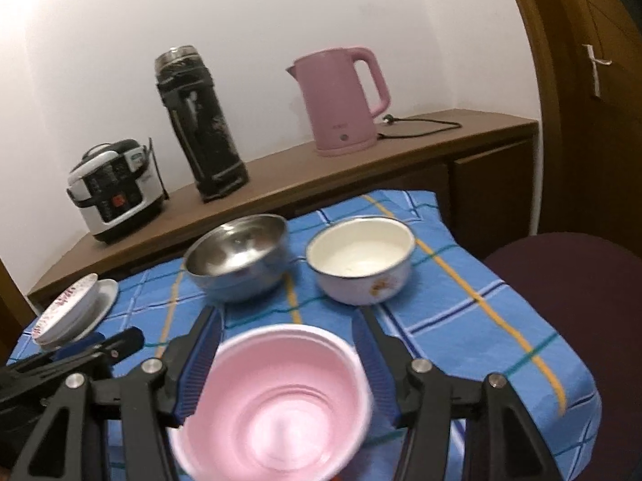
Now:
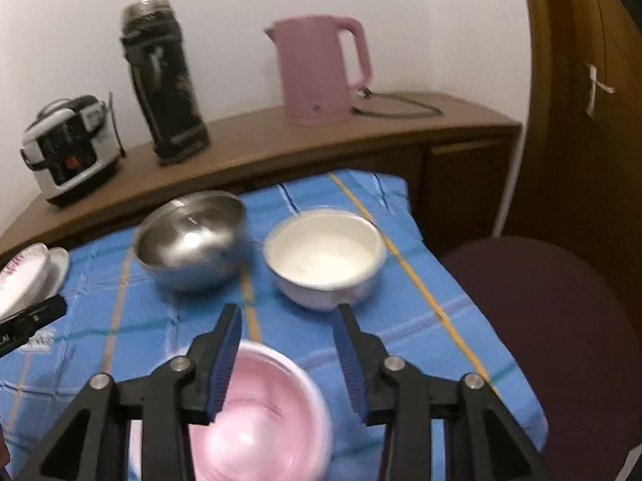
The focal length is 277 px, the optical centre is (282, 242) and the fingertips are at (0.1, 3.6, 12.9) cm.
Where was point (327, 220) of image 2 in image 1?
[361, 226]
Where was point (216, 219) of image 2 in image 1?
[259, 238]
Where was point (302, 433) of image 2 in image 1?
[346, 418]
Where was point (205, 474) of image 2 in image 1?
[248, 464]
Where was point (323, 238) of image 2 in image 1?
[359, 244]
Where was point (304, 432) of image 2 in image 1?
[349, 416]
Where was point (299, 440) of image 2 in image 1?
[342, 424]
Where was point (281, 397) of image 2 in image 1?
[327, 384]
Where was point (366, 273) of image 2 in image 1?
[401, 263]
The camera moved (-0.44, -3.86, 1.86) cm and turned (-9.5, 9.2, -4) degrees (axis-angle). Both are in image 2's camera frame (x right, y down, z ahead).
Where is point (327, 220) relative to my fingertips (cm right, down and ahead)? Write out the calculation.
Match in image 1: (361, 226)
Lens distortion: small
Without the rotation = (361, 226) rotated by (9.5, -9.2, 4) degrees = (318, 184)
Parallax in y = 184 - 220 = -36 px
Pixels from centre = 184 - 242 = -58 px
Depth = (focal length * move down - pixels from centre * move ahead) / parallax = (277 * (-3.86) - (-58) * 1.86) / (-36) = (-1069.22 - (-107.88)) / (-36) = -961.34 / (-36) = 26.7 cm
Right of the camera = (x - centre x) * depth / focal length = (327 - 282) * 26.7 / 277 = 4.3 cm
Down from the camera = (y - centre y) * depth / focal length = (220 - 242) * 26.7 / 277 = -2.1 cm
From the fingertips = (right, down, depth) - fingertips = (4.3, -2.1, 26.7) - (0.1, 3.6, 12.9) = (4.2, -5.7, 13.8) cm
Between the fingers? no
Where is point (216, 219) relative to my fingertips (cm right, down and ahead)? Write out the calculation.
Match in image 1: (259, 238)
Lens distortion: small
Without the rotation = (259, 238) rotated by (9.5, -9.2, 4) degrees = (214, 187)
Parallax in y = 187 - 219 = -32 px
Pixels from centre = 187 - 242 = -55 px
Depth = (focal length * move down - pixels from centre * move ahead) / parallax = (277 * (-3.86) - (-55) * 1.86) / (-32) = (-1069.22 - (-102.3)) / (-32) = -966.92 / (-32) = 30.2 cm
Right of the camera = (x - centre x) * depth / focal length = (216 - 282) * 30.2 / 277 = -7.2 cm
Down from the camera = (y - centre y) * depth / focal length = (219 - 242) * 30.2 / 277 = -2.5 cm
From the fingertips = (right, down, depth) - fingertips = (-7.2, -2.5, 30.2) - (0.1, 3.6, 12.9) = (-7.3, -6.1, 17.3) cm
Between the fingers? no
